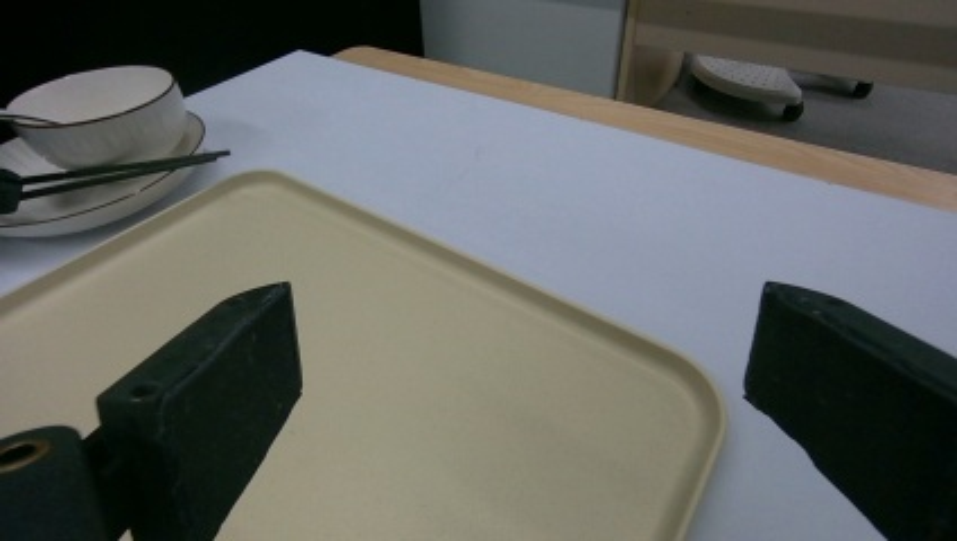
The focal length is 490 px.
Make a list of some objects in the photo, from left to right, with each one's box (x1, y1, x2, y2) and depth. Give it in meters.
1. beige tray: [0, 171, 725, 541]; 0.237 m
2. white saucer: [0, 113, 205, 237]; 0.372 m
3. white bowl: [7, 65, 187, 169]; 0.341 m

